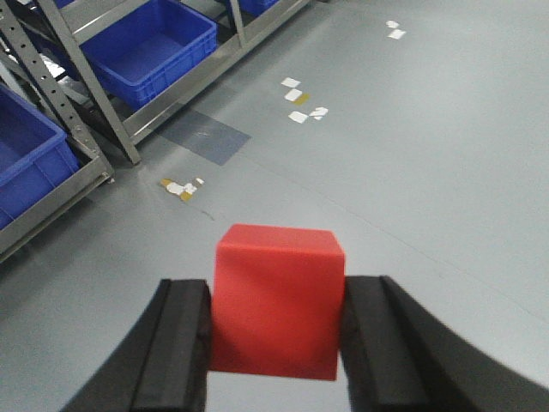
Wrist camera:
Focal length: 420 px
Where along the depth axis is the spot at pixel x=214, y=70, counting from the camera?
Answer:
roughly 206.1 cm
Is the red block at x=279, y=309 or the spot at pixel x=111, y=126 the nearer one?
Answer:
the red block at x=279, y=309
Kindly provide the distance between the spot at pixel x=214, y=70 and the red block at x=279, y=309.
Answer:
roughly 207.2 cm
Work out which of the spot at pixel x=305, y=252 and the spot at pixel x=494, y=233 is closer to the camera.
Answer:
the spot at pixel x=305, y=252
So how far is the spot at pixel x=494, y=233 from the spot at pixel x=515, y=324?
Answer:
roughly 26.4 cm
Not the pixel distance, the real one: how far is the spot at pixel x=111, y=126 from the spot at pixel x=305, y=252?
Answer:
roughly 164.9 cm
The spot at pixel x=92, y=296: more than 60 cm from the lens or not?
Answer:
yes
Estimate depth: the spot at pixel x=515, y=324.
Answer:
roughly 104.7 cm
